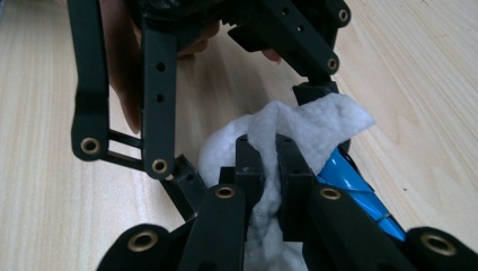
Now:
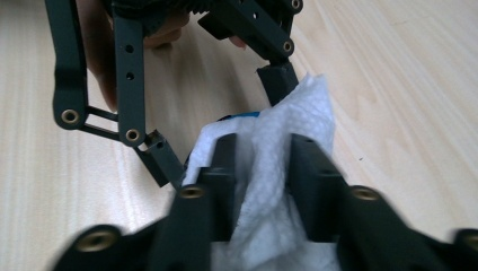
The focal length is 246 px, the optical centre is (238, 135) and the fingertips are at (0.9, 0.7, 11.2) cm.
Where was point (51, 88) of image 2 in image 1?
[69, 106]
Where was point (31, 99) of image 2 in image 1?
[44, 112]
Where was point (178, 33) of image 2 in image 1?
[205, 44]
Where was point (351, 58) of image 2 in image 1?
[388, 73]
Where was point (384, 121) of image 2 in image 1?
[429, 146]
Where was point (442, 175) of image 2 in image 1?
out of view
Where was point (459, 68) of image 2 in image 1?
out of view
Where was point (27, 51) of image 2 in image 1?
[43, 59]
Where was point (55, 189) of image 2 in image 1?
[67, 215]
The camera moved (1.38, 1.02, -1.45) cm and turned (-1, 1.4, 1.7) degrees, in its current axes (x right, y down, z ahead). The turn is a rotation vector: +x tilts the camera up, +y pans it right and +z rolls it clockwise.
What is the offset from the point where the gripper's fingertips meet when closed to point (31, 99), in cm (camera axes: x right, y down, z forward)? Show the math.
Match in image 1: (44, 112)
Lens distortion: small
With the camera's turn undone = (44, 112) rotated by (1, -1.4, -1.7) degrees = (33, 113)
Parallax in y = 113 - 99 = 14 px
Pixels from centre = 113 - 135 = -22 px
Depth = (focal length × move down - pixels from centre × move ahead) / parallax = (246 × 1.02 - (-22) × (-1.45)) / 14 = (250.92 - 31.9) / 14 = 219.02 / 14 = 15.6 cm
Right of the camera ≈ -13.3 cm
Down from the camera ≈ -2.3 cm
Offset = (right, down, depth) - fingertips = (-13.3, -2.3, 15.6) - (0.9, 0.7, 11.2) = (-14.2, -3.0, 4.4) cm
If I closed now, would that point be between the fingertips? no
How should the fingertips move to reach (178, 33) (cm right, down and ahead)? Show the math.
Match in image 1: (205, 44)
Lens distortion: small
With the camera's turn undone = (205, 44) rotated by (1, -1.4, -1.7) degrees = (196, 40)
Parallax in x = 196 - 178 = 18 px
Pixels from centre = 196 - 238 = -42 px
Depth = (focal length × move right - pixels from centre × move ahead) / parallax = (246 × 1.38 - (-42) × (-1.45)) / 18 = (339.48 - 60.9) / 18 = 278.58 / 18 = 15.5 cm
Right of the camera = (x - centre x) × depth / focal length = (178 - 238) × 15.5 / 246 = -3.8 cm
Down from the camera = (y - centre y) × depth / focal length = (33 - 135) × 15.5 / 246 = -6.4 cm
Offset = (right, down, depth) - fingertips = (-3.8, -6.4, 15.5) - (0.9, 0.7, 11.2) = (-4.7, -7.1, 4.3) cm
If I closed now, would that point be between the fingertips? no
